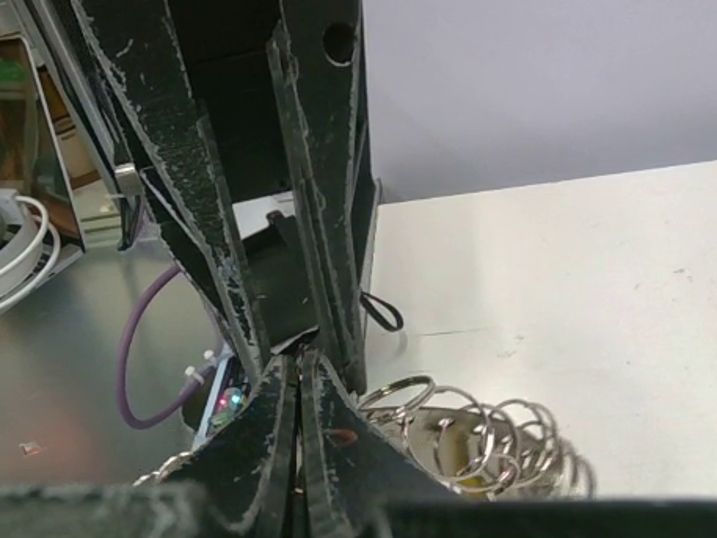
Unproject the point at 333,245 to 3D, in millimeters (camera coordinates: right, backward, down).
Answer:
(-6, -154, -5)

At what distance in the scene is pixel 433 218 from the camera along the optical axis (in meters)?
0.686

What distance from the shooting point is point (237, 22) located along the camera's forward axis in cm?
15.1

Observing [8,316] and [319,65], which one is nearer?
[319,65]

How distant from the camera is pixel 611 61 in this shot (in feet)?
2.353

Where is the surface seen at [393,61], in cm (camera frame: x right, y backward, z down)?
(3.5, -72.8, -21.9)

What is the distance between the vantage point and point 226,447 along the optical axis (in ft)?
0.297

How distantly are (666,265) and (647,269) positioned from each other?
0.015 metres

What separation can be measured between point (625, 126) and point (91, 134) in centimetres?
58.3

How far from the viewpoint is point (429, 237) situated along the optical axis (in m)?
0.662

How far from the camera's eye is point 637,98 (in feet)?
2.424

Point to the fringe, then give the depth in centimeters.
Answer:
[498,439], 44.9 centimeters

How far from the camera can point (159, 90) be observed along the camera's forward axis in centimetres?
14.3

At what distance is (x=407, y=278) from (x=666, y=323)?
213 mm

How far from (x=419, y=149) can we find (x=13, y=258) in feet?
1.516

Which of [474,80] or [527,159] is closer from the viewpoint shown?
[474,80]

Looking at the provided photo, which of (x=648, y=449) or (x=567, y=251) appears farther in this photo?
(x=567, y=251)

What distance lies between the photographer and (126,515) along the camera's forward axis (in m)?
0.031
